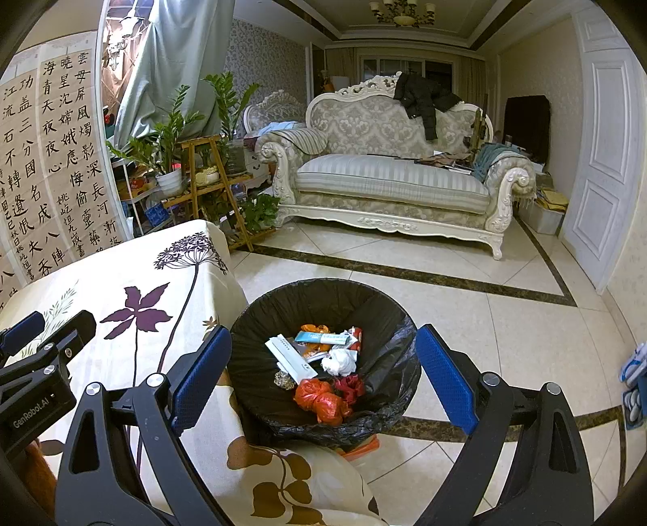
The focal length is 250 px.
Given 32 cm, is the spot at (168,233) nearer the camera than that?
No.
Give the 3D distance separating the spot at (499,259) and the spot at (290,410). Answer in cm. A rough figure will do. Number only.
168
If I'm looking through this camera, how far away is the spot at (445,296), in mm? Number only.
1175
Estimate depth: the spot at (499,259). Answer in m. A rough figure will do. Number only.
1.40
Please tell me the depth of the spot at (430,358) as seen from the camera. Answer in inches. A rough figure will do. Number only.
4
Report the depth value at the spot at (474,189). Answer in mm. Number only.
1253
